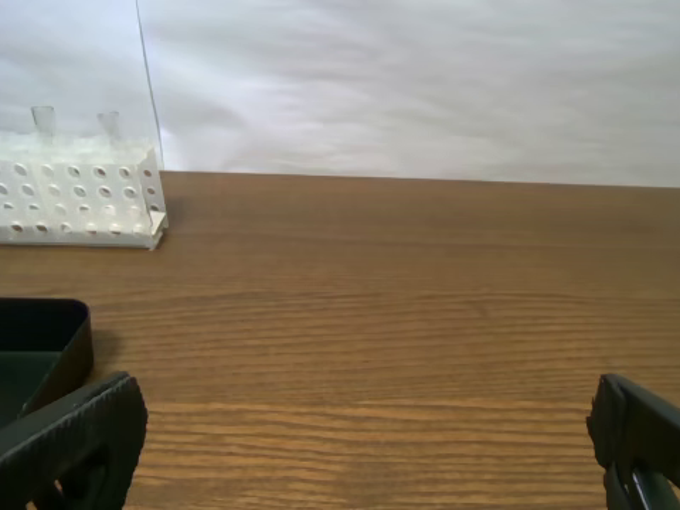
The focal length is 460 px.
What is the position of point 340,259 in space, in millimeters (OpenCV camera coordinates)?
(1, 5, 451)

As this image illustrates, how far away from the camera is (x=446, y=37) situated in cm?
54.0

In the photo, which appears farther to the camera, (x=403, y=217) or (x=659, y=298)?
(x=403, y=217)

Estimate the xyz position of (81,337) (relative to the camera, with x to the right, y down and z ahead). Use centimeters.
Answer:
(-16.2, 5.2, 30.0)

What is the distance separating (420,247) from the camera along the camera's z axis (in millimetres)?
476

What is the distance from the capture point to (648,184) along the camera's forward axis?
2.114 feet

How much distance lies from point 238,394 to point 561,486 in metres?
0.207

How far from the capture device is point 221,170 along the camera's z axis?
62.4cm

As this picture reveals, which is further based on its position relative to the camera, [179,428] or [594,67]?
[594,67]

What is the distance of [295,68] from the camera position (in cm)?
55.9

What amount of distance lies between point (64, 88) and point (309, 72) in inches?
11.43

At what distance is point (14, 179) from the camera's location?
0.422 m

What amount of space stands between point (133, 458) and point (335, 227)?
16.51 inches

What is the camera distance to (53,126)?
58.3cm

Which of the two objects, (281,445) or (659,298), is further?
(659,298)

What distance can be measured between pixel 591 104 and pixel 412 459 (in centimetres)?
52.7

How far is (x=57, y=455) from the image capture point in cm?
7.4
